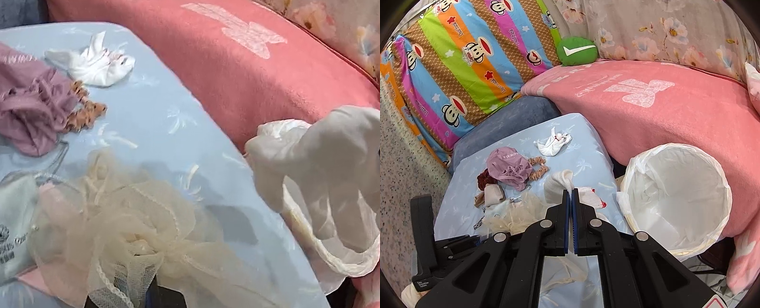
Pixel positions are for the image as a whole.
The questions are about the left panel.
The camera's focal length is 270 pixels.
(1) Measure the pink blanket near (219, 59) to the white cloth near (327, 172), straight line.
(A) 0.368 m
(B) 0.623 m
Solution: A
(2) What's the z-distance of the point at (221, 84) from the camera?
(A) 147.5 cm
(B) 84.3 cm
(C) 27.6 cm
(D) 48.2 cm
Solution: D
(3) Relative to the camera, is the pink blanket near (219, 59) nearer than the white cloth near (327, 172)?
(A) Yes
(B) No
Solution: B
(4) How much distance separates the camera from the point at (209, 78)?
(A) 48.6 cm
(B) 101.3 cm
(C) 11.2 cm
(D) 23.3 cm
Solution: A
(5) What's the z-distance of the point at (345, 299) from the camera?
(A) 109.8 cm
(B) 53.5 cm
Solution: B
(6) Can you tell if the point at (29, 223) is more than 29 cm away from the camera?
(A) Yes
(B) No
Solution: B
